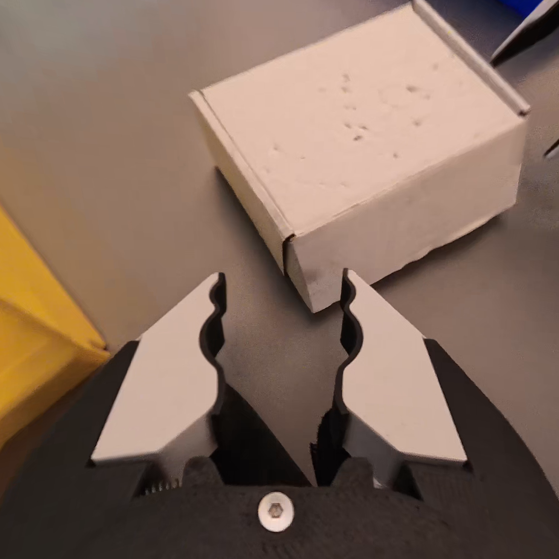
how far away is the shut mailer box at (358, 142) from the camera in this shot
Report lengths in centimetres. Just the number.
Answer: 16.6
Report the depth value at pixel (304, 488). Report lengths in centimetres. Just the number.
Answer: 5.1
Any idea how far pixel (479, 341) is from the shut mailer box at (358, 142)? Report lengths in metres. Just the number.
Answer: 0.136
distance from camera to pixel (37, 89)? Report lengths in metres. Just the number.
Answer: 0.256
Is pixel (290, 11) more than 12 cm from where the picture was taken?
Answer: Yes
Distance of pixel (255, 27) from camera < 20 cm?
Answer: No
